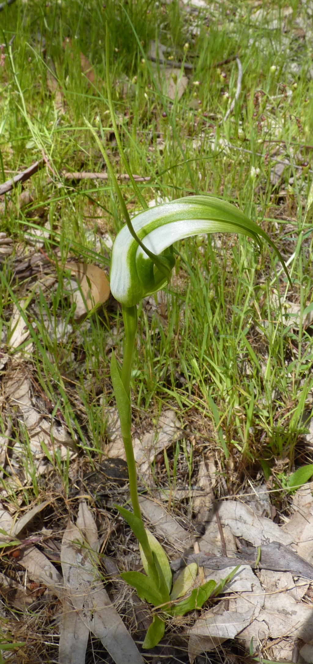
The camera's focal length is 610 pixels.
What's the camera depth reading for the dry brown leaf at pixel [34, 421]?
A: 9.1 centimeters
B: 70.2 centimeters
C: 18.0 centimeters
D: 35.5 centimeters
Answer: D
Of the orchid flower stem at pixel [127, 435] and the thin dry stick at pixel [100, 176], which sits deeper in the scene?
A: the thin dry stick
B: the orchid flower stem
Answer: A
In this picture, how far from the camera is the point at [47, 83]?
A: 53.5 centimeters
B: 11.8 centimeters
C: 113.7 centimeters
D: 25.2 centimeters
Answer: A
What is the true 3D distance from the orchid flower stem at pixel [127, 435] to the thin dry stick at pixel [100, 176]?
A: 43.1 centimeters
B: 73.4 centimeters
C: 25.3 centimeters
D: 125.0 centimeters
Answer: C
